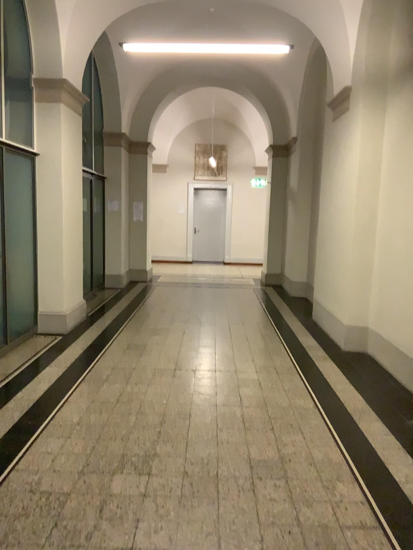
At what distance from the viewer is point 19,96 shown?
4891mm

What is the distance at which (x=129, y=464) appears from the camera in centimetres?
278

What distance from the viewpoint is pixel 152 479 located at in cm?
263

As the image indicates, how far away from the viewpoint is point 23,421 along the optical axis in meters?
3.31

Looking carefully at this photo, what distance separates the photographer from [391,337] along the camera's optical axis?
4625 millimetres

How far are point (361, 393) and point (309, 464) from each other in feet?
4.42

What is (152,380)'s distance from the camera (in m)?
4.12

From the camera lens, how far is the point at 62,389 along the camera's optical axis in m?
3.88

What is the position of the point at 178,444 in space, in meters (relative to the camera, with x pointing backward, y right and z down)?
(-3.02, -0.18, 1.16)

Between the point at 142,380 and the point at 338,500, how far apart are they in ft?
6.87

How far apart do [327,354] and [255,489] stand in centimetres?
260

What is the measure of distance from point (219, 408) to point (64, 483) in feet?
4.46

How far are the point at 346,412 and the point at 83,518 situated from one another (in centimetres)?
214

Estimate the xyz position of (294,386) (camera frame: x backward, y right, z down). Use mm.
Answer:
(-4074, 788, 1043)

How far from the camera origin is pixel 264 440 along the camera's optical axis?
3.11 meters

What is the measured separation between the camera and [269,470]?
275 centimetres

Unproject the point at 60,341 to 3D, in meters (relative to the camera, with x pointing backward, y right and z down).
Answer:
(-4.97, -1.57, 0.78)
